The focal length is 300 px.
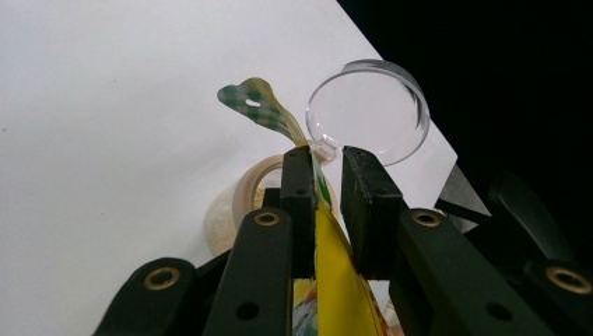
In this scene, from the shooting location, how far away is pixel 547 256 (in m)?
0.413

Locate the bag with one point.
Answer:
(336,279)

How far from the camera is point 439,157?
0.482m

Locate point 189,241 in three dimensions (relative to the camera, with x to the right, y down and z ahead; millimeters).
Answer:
(-92, 63, 260)

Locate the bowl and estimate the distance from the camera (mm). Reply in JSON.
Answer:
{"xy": [238, 203], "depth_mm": 199}

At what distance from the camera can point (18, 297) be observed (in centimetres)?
19.6

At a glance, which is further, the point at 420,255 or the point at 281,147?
the point at 281,147

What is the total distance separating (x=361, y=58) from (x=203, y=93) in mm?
273

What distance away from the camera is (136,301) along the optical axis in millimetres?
54

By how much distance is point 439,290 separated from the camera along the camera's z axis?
0.055 meters

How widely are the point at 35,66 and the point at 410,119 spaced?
0.954 feet

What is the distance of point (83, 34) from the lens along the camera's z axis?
268 millimetres

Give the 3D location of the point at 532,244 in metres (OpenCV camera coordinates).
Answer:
(0.323, 0.104, 0.413)

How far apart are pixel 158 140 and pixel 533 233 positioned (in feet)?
1.593

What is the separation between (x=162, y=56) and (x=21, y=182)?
6.33 inches

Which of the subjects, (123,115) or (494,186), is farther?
(494,186)

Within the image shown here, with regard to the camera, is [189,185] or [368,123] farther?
[189,185]

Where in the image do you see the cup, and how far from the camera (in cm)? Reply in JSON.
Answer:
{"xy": [367, 111], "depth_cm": 20.5}

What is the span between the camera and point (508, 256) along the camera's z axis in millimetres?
442

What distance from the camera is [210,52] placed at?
0.329 meters
